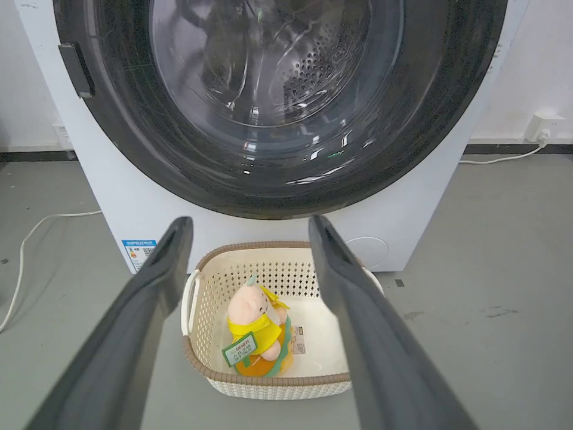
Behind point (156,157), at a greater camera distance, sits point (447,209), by five hundred millimetres.
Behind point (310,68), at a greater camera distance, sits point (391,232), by one hundred seventy-one millimetres.
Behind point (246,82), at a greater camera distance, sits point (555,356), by one hundred sixty millimetres.
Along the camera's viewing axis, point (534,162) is one thousand one hundred two millimetres out.
